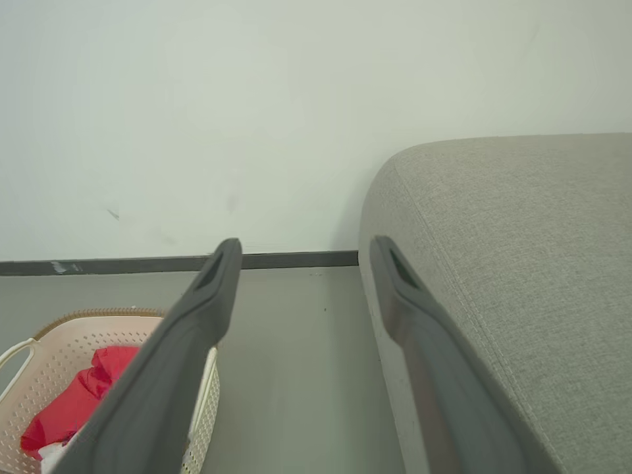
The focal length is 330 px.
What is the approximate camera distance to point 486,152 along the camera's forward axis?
17.12 inches

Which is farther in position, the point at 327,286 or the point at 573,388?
the point at 327,286

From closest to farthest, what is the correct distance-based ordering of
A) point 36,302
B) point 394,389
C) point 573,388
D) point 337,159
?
point 573,388 < point 394,389 < point 337,159 < point 36,302

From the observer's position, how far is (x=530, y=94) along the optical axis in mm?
529

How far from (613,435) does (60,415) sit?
58.2cm

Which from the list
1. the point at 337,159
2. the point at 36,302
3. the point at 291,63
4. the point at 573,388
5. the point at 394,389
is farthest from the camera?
the point at 36,302

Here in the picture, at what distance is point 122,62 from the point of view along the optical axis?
472mm

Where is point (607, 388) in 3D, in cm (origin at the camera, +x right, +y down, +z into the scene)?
(17.3, 9.0, 20.2)

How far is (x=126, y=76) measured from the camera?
1.592 ft

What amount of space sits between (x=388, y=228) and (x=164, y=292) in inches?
21.21

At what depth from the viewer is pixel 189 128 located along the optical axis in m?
0.546

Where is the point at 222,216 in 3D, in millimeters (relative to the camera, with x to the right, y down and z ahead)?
(-196, -44, 668)

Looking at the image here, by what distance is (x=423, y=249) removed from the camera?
34.4 centimetres

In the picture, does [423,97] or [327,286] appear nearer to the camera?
[423,97]

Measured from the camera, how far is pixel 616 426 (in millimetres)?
190

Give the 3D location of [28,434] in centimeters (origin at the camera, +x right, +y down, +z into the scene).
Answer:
(-39.1, 27.2, 40.1)

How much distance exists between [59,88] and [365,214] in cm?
54.3

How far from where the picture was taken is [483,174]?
385 mm

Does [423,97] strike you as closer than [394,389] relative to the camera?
No

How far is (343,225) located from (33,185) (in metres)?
0.639

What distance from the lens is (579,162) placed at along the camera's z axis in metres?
0.384

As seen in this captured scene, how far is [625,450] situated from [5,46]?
0.812m

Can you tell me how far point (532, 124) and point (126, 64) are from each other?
25.93 inches
